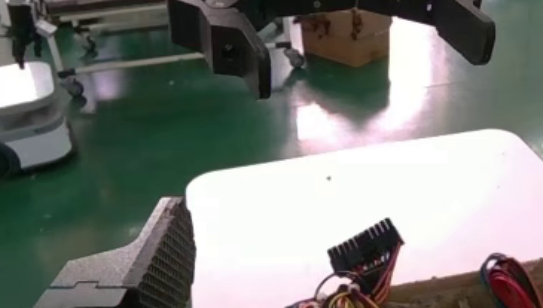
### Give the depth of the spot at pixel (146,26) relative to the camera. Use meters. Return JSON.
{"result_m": 3.64}

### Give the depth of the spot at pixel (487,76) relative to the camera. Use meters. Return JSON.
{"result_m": 2.91}

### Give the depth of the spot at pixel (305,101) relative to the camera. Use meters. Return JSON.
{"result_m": 2.87}

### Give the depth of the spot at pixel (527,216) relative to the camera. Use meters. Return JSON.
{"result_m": 0.89}

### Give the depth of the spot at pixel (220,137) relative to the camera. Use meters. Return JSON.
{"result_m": 2.66}

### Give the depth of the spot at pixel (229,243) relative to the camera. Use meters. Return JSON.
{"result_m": 0.92}

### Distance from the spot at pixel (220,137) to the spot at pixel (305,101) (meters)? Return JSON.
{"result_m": 0.44}

